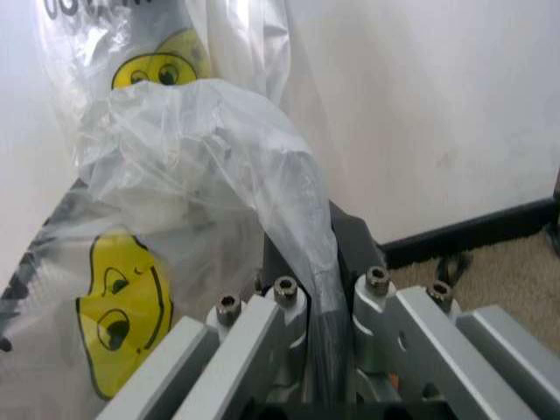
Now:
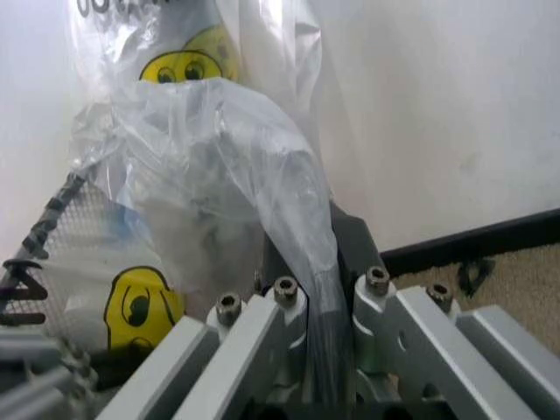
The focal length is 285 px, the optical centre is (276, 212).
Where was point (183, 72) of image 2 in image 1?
[156, 74]
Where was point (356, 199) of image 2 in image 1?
[336, 198]
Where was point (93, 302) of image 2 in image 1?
[53, 313]
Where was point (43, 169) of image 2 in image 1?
[16, 175]
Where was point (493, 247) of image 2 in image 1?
[470, 241]
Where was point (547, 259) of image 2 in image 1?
[521, 251]
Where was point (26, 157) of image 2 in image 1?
out of view
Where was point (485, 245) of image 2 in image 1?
[463, 240]
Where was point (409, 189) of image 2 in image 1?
[387, 187]
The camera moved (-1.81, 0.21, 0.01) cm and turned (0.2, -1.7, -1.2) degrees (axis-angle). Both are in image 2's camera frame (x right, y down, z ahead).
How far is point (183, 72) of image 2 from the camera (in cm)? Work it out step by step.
Match in image 1: (156, 74)
Lens distortion: small, but non-square pixels can throw off triangulation
Depth by eye ≈ 35.0 cm
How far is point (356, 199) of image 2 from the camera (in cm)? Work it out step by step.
Match in image 1: (336, 198)
Lens distortion: small
Without the rotation = (336, 198) rotated by (-0.2, 1.7, 1.2) degrees = (345, 200)
Parallax in x = 345 - 356 = -11 px
Pixels from centre = 345 - 276 = 69 px
Depth = (focal length * move right - pixels from centre * move ahead) / parallax = (285 * (-1.81) - 69 * 0.01) / (-11) = (-515.85 - 0.69) / (-11) = -516.54 / (-11) = 47.0 cm
